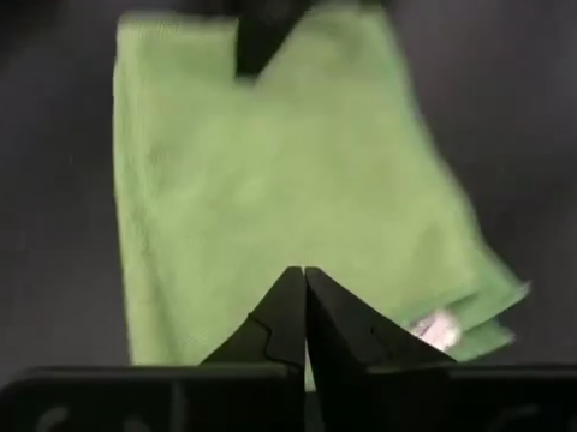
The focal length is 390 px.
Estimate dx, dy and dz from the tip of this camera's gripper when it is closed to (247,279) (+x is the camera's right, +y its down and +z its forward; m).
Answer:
(-0.023, 0.008, 0.063)

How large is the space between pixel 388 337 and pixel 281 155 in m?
0.145

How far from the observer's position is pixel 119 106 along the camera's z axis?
0.197 m

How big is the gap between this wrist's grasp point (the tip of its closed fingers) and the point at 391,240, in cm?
9.0

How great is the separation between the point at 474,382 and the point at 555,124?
0.884ft

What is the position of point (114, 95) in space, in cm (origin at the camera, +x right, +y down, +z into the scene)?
(-9.3, -6.5, 20.3)

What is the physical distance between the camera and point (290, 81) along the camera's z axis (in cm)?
21.9

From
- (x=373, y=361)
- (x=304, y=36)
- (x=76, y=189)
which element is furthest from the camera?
(x=304, y=36)

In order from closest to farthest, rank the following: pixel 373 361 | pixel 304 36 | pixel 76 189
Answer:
pixel 373 361
pixel 76 189
pixel 304 36

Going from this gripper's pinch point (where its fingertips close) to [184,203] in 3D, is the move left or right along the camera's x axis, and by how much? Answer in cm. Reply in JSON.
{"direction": "left", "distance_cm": 5.3}

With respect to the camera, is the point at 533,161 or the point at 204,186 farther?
the point at 533,161

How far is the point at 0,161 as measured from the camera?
0.183m

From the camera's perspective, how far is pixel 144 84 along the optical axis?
197 millimetres

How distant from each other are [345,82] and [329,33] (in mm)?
34

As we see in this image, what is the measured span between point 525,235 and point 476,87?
0.101 metres

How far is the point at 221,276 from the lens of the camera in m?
0.171

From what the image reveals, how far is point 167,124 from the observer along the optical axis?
193 mm

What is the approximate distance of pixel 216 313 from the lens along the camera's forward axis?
164mm

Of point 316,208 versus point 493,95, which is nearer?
point 316,208

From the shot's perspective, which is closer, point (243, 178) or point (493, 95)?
point (243, 178)

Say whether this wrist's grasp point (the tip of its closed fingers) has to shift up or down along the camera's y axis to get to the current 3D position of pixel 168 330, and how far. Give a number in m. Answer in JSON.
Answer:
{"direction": "down", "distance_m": 0.028}

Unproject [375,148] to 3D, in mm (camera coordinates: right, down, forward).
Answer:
(46, -36, 210)

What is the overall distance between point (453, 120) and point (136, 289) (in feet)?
0.658

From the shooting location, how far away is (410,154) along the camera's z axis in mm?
211

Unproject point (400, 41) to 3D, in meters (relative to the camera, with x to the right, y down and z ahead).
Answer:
(0.074, -0.115, 0.260)

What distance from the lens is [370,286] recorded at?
0.580 feet

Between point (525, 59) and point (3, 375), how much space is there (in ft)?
1.131
